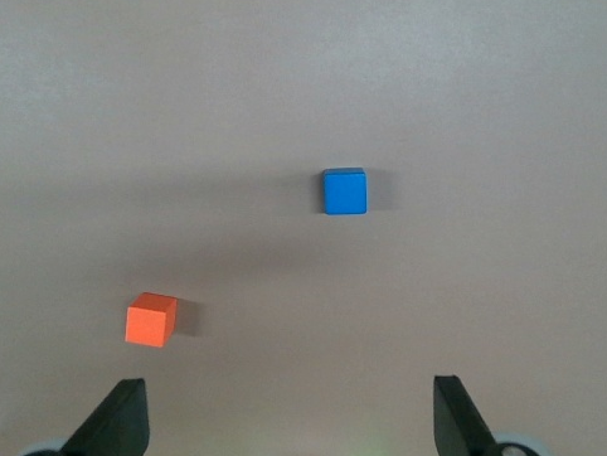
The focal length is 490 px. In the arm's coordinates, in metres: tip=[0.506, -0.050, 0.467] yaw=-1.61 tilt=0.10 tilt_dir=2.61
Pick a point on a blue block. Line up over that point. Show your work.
Blue block: at (343, 183)
Spot straight below the gripper: (327, 184)
Error right in the picture ≈ 0.019 m
Error up in the picture ≈ 0.002 m
Picture right, in the arm's axes = (cos(yaw), sin(yaw)) = (cos(-1.61), sin(-1.61)) = (-0.039, -0.999)
Picture up, in the arm's axes = (-sin(yaw), cos(yaw)) = (0.999, -0.039)
Move = error right · picture right + error up · picture up = 0.019 · (-0.039, -0.999) + 0.002 · (0.999, -0.039) = (0.001, -0.019) m
Goal = tip + move = (0.506, -0.050) + (0.001, -0.019) = (0.507, -0.069) m
Length of the move = √(0.001² + (-0.019)²) = 0.019 m
Already lined up (within 0.02 m)? 0.019 < 0.02, so yes
